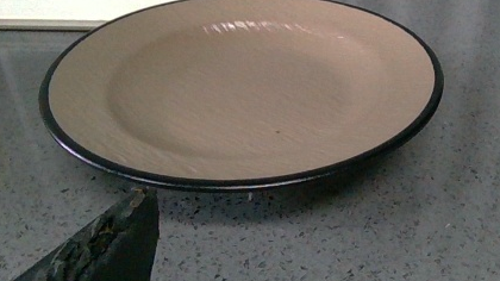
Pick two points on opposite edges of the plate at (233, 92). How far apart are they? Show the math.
Real size ≈ 21.1 cm
Opposite edges: (41, 92), (441, 92)
Apparent size = 441 - 41 = 400 px
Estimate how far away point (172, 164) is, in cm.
21.2
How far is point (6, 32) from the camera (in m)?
0.441
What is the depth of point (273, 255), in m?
0.216
